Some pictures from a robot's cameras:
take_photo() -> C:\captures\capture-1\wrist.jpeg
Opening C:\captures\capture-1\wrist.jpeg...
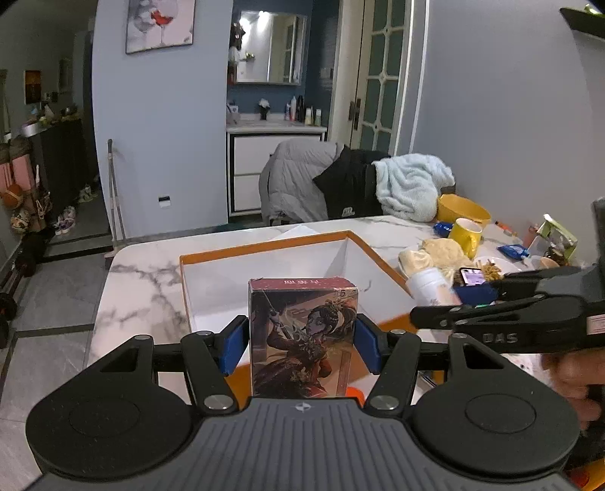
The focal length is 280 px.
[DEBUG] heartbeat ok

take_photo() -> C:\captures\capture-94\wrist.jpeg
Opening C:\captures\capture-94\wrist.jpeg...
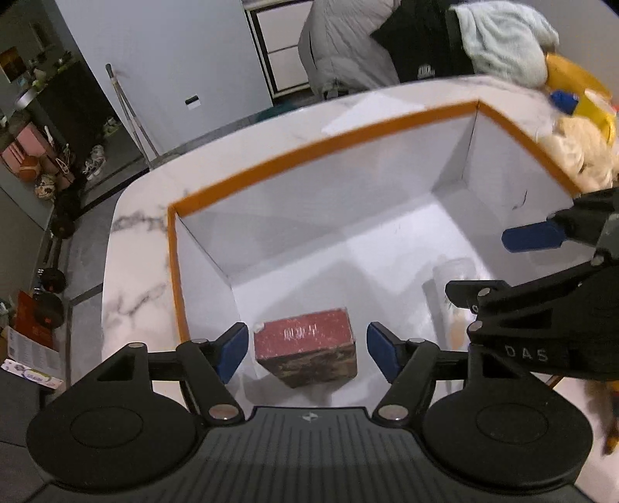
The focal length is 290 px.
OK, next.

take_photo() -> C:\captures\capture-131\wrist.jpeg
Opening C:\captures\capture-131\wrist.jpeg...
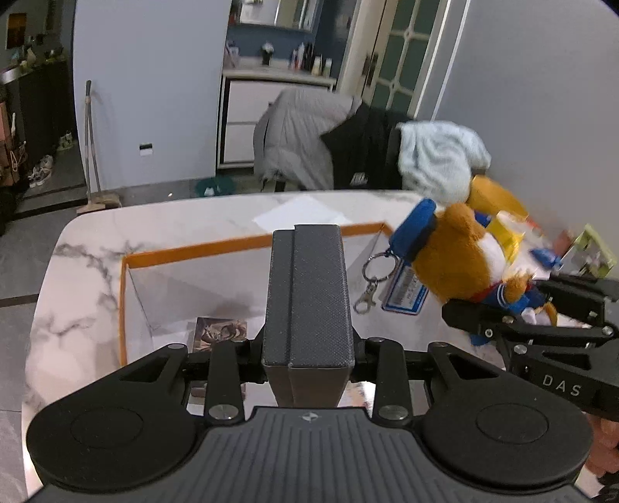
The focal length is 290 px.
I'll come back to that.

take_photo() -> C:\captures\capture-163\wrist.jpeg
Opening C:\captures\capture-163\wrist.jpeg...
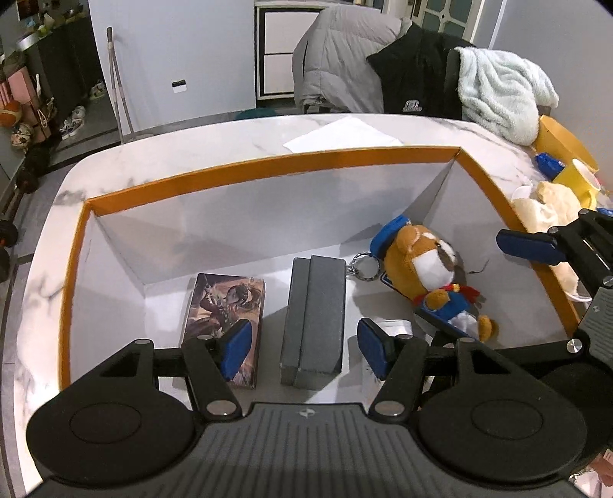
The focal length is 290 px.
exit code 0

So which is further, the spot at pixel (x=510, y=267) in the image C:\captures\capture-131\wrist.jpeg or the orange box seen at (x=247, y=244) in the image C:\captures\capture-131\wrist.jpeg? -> spot at pixel (x=510, y=267) in the image C:\captures\capture-131\wrist.jpeg
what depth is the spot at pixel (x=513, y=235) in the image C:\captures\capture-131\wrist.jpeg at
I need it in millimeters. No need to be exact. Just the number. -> 488
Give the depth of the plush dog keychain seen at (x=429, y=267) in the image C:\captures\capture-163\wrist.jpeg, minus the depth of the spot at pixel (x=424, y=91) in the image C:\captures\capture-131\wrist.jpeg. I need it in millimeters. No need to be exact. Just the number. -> -893
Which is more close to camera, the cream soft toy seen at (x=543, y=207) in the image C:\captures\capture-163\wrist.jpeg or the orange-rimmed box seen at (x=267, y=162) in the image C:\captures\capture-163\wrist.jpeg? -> orange-rimmed box
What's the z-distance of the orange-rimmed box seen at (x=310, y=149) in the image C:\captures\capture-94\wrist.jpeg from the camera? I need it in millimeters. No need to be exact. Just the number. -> 205
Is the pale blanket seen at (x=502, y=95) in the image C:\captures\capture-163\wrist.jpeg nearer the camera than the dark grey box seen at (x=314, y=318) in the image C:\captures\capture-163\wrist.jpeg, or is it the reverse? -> dark grey box
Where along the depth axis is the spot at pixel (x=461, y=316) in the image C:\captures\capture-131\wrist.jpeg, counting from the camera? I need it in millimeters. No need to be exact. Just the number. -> 151
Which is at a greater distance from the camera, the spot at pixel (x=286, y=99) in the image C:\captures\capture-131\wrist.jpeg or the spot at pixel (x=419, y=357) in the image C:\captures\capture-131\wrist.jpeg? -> spot at pixel (x=286, y=99) in the image C:\captures\capture-131\wrist.jpeg
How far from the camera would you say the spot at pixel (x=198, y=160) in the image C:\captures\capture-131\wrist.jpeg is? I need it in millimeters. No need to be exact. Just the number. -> 1732
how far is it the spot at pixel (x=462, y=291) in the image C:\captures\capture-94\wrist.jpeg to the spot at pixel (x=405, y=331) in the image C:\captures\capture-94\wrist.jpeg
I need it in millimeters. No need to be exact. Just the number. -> 92
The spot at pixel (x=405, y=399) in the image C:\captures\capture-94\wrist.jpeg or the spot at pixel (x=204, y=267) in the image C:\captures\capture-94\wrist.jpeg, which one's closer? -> spot at pixel (x=405, y=399) in the image C:\captures\capture-94\wrist.jpeg
